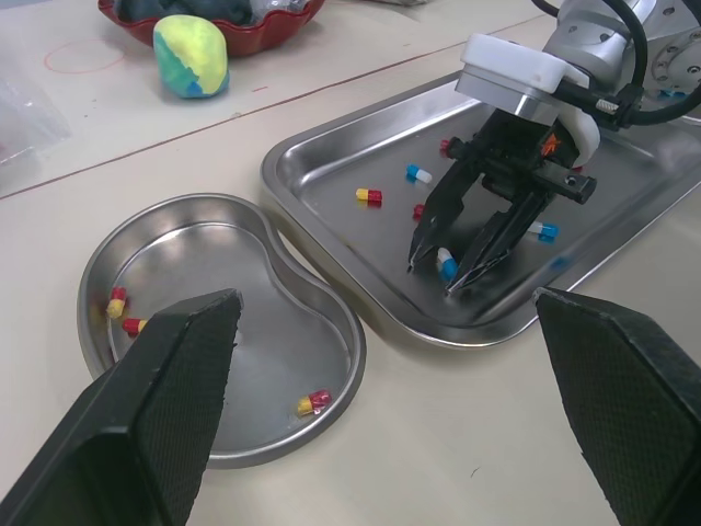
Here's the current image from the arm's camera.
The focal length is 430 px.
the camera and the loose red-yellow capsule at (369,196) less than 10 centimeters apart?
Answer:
no
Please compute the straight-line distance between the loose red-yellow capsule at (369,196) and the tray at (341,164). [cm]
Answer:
Best guess: 4.6 centimeters.
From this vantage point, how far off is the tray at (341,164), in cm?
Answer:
Somewhere near 33.4 centimeters.
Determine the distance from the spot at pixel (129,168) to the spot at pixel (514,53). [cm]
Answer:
I get 28.1 centimeters.
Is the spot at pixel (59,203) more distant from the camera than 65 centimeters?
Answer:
no
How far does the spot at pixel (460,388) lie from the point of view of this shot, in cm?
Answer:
Estimated at 20.8 centimeters.
